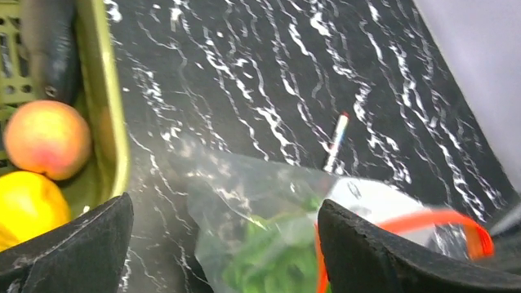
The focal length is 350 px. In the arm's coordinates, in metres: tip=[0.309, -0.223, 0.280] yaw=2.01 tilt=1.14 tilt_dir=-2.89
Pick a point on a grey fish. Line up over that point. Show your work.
Grey fish: at (47, 7)
Spot straight below the gripper: (137, 230)
Error right in the image ≈ -0.108 m
Error up in the image ≈ 0.209 m
Image right, in the arm's axes = (cos(yaw), sin(yaw)) = (cos(2.01), sin(2.01)) = (-0.425, 0.905)
Image up, in the arm's axes = (-sin(yaw), cos(yaw)) = (-0.905, -0.425)
Move = error right * image right + error up * image up = -0.108 * (-0.425, 0.905) + 0.209 * (-0.905, -0.425) = (-0.143, -0.187) m
Target = tip + move = (0.309, -0.223) + (-0.143, -0.187) = (0.166, -0.410) m
Distance to move = sqrt((-0.143)^2 + (-0.187)^2) = 0.235 m
Lined up already (within 0.02 m)? 0.235 >= 0.02, so no
